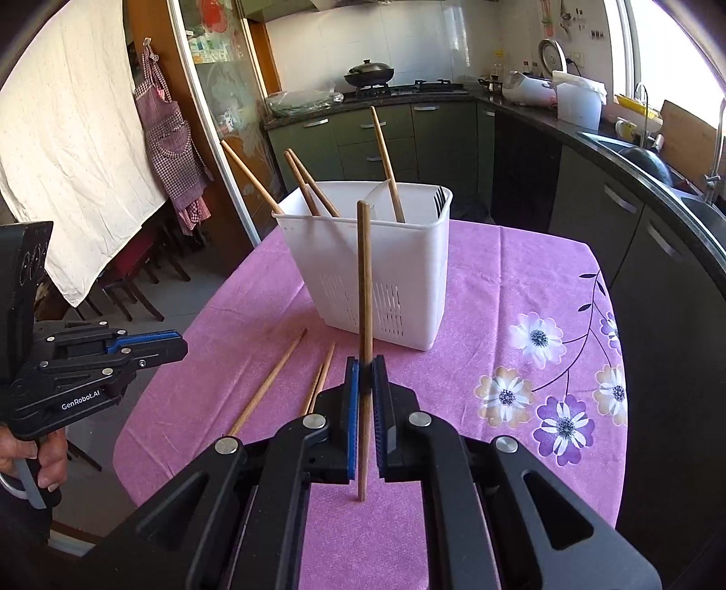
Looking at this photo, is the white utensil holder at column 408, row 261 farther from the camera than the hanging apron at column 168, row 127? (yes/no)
No.
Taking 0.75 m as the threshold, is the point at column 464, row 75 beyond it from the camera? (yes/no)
Yes.
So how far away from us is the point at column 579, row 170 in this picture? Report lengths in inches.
22.8 in.
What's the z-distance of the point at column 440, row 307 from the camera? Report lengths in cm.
25.8 cm.
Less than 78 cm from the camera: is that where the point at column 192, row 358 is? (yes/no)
Yes.
